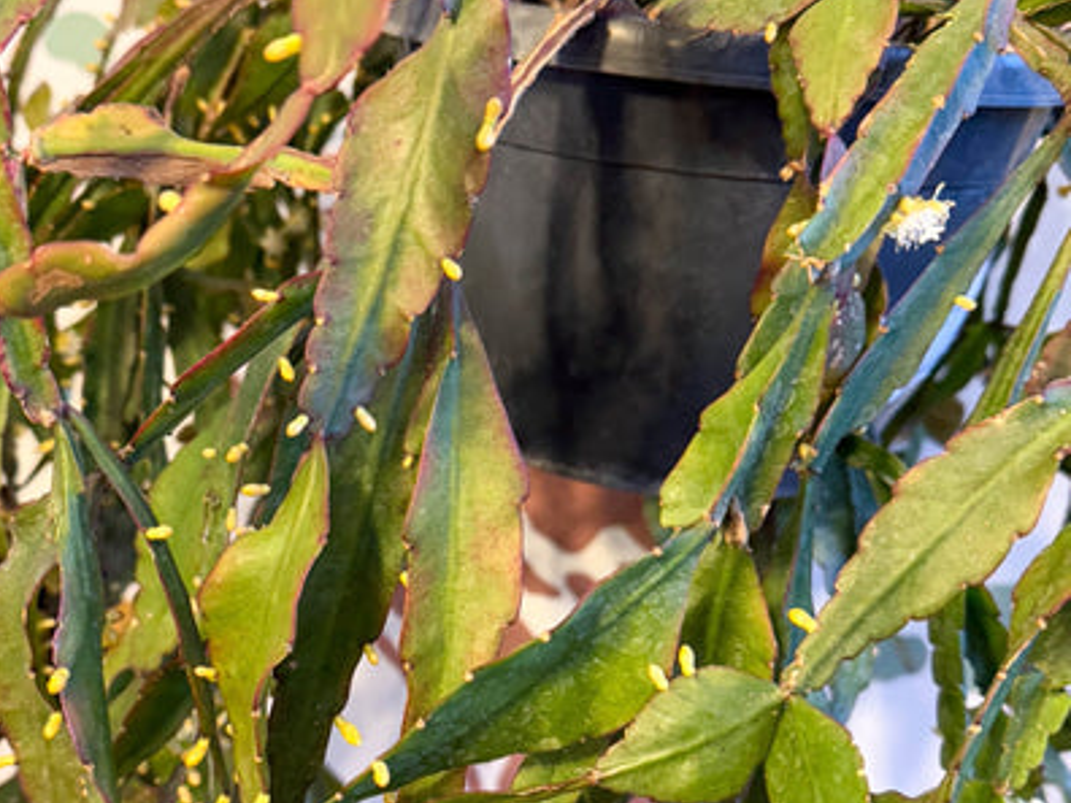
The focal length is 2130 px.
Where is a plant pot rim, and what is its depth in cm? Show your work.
Location: (693, 50)
Opposite edges: (390, 22), (1061, 98)
Size in the image = √((1061 - 390)² + (98 - 22)²) = 675 px
True size ≈ 18.9 cm
Depth = focal length × true size / size in the image = 2130 × 18.9 / 675 = 59.6 cm
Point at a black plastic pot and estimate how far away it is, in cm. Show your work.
Location: (658, 233)
Opposite edges: (496, 369), (1015, 60)
Size in the image = √((1015 - 496)² + (369 - 60)²) = 604 px
True size ≈ 18.4 cm
Depth = focal length × true size / size in the image = 2130 × 18.4 / 604 = 64.9 cm
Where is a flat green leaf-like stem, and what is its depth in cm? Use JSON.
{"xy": [404, 198], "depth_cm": 49.6}
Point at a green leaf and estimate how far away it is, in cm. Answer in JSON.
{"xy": [344, 582], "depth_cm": 54.4}
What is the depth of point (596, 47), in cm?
60.2
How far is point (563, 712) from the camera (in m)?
0.512
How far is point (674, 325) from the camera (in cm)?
65.7
